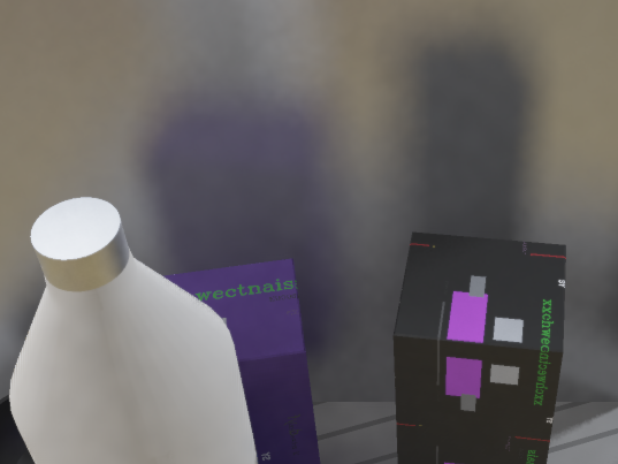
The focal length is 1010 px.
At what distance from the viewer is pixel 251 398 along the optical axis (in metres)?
0.501

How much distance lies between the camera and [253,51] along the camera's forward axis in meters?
0.476

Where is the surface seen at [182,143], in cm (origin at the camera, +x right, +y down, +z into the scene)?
(-6.4, -4.5, 51.9)

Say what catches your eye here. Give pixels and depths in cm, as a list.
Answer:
- bottle (135, 405): 36.7 cm
- box (475, 395): 45.4 cm

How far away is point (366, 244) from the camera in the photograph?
562mm

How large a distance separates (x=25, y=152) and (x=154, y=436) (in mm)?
216

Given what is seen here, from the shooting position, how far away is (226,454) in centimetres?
40.6

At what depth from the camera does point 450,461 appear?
0.495 metres

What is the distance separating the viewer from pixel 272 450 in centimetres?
53.4

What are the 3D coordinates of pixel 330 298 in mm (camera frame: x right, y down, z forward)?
(13, 39, 596)

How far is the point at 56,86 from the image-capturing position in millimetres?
500

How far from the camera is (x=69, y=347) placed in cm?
36.1
